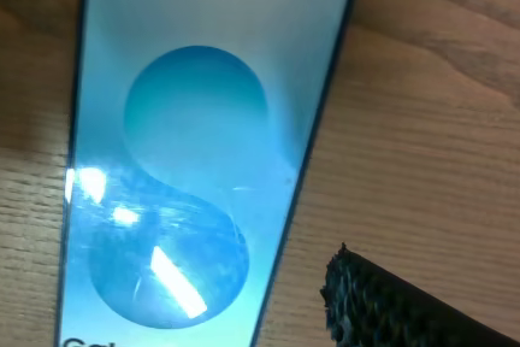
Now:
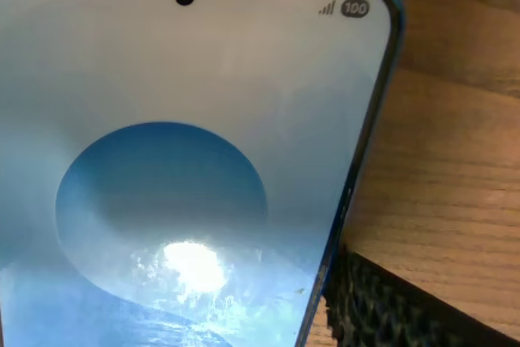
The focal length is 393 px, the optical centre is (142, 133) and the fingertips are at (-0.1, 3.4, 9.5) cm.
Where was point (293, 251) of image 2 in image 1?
[283, 148]
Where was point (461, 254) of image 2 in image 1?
[400, 169]
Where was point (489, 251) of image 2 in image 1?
[419, 167]
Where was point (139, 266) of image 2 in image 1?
[174, 156]
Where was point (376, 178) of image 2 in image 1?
[341, 105]
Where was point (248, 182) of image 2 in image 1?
[254, 91]
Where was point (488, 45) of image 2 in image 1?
[411, 13]
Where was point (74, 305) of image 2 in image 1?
[124, 187]
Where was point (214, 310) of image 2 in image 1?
[227, 196]
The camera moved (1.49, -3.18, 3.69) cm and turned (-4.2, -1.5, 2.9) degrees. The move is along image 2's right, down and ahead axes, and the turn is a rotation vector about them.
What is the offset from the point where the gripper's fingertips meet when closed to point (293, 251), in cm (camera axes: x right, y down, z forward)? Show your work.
Match in image 1: (283, 148)
Lens distortion: small
Corrected for the turn = (283, 148) rotated by (4.2, 1.5, -2.9) degrees = (295, 112)
Disparity in y = 112 - 251 = -139 px
Pixels from centre = 112 - 133 = -21 px
Depth = (focal length * move down - pixels from centre * move ahead) / disparity = (393 * (-3.18) - (-21) * 3.69) / (-139) = (-1249.74 - (-77.49)) / (-139) = -1172.25 / (-139) = 8.4 cm
Right of the camera = (x - centre x) * depth / focal length = (293 - 142) * 8.4 / 393 = 3.2 cm
Down from the camera = (y - centre y) * depth / focal length = (251 - 133) * 8.4 / 393 = 2.5 cm
Offset = (right, down, depth) - fingertips = (3.2, 2.5, 8.4) - (-0.1, 3.4, 9.5) = (3.3, -0.9, -1.1) cm
Would the fingertips close on that exact spot? maybe
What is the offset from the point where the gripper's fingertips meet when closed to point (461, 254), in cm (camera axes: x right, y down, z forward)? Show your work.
Match in image 1: (400, 169)
Lens distortion: small
Corrected for the turn = (400, 169) rotated by (4.2, 1.5, -2.9) degrees = (415, 127)
Disparity in y = 127 - 254 = -127 px
Pixels from centre = 127 - 133 = -6 px
Depth = (focal length * move down - pixels from centre * move ahead) / disparity = (393 * (-3.18) - (-6) * 3.69) / (-127) = (-1249.74 - (-22.14)) / (-127) = -1227.6 / (-127) = 9.7 cm
Right of the camera: about 8.0 cm
Down from the camera: about 3.1 cm
Offset = (right, down, depth) - fingertips = (8.0, 3.1, 9.7) - (-0.1, 3.4, 9.5) = (8.1, -0.3, 0.2) cm
Would the fingertips close on that exact spot? no
